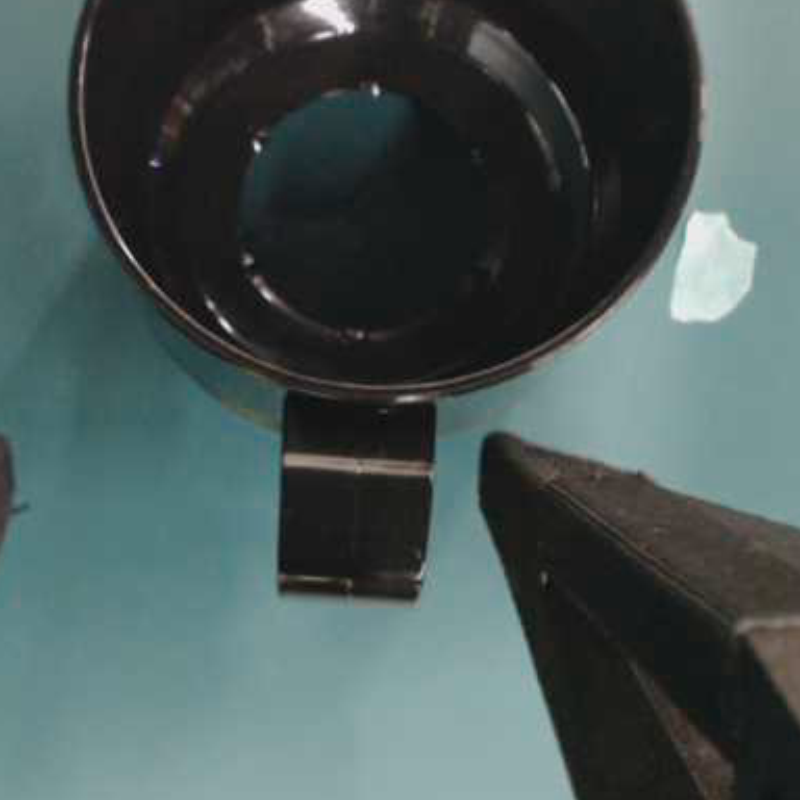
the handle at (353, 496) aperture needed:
1.7 cm
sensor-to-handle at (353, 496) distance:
14.5 cm
